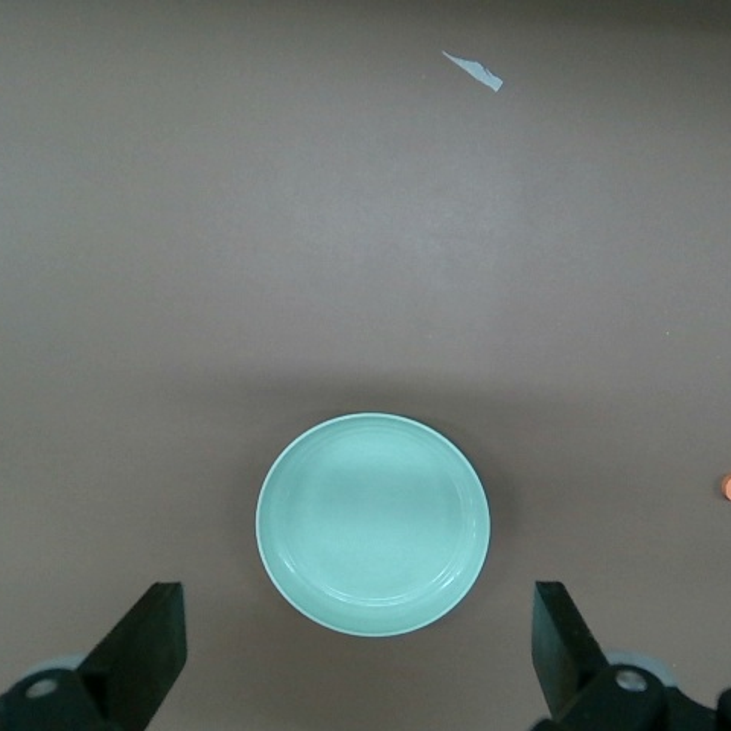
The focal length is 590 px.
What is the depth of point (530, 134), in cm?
48.0
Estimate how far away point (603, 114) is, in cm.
47.7
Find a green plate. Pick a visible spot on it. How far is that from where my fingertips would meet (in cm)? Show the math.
Where the fingertips would meet: at (360, 595), depth ~ 16.4 cm
Green plate: at (373, 521), depth ~ 51.9 cm
Forward = object depth - fingertip depth = 51.9 - 16.4 = 35.5 cm
Right of the fingertips ~ -1.1 cm
Down from the fingertips ~ 6.9 cm
Distance = sqrt(forward**2 + right**2 + down**2) = sqrt(35.5**2 + (-1.1)**2 + 6.9**2) = 36.2 cm
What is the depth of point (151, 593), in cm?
14.5
